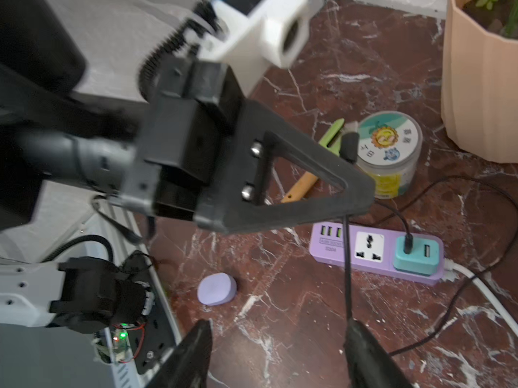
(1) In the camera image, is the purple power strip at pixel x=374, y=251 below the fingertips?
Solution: no
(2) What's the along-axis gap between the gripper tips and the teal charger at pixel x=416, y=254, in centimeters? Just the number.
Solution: 13.9
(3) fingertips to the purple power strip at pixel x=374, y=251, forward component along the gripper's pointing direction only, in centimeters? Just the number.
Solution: 18.7
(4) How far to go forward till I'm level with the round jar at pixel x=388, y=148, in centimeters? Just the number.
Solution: 23.4
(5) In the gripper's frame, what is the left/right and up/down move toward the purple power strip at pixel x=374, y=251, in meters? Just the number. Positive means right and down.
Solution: 0.123, 0.118
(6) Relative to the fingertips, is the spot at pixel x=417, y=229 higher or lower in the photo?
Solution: higher
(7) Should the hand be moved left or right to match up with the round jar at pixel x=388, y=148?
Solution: right
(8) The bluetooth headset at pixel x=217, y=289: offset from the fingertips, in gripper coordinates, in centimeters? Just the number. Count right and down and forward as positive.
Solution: -9.2, 20.6, 21.0
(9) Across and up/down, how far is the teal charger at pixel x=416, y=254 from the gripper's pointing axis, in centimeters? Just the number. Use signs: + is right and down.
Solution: 14.4, 8.2
